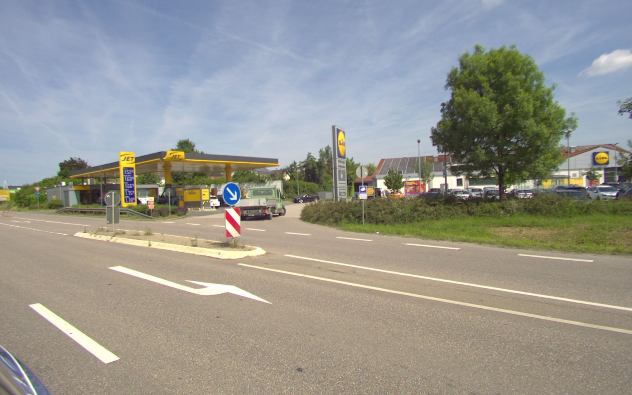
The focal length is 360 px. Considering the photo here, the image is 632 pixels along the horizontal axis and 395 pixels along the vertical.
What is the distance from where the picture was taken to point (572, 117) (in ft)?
52.8

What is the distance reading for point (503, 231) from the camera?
13.8 metres

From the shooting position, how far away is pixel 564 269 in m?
7.28

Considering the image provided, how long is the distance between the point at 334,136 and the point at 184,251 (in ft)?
51.6

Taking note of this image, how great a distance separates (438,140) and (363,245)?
30.0ft

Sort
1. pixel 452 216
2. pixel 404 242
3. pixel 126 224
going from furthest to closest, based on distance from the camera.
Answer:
pixel 126 224
pixel 452 216
pixel 404 242

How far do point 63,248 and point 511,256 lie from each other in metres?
13.3

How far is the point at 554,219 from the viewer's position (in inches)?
544

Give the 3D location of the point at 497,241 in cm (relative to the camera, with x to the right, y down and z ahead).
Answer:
(568, 134, 1138)

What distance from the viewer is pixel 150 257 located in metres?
9.08

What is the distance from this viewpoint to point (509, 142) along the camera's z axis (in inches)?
608

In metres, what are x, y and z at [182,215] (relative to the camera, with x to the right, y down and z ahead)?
(-10.41, 1.40, 27.62)

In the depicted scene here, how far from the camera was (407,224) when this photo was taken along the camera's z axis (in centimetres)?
1644

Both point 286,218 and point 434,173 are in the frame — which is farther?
point 434,173

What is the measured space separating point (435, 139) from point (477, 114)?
2530 millimetres

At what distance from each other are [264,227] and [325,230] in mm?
3511

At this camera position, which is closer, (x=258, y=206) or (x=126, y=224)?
(x=258, y=206)

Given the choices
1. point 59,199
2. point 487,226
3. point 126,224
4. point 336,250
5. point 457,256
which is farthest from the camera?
point 59,199

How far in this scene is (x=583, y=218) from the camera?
1450cm

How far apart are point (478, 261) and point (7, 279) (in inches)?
391

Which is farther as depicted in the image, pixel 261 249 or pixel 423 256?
pixel 261 249

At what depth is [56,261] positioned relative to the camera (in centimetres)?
894

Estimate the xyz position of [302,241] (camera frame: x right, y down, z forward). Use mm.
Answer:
(-512, 1515, 12754)
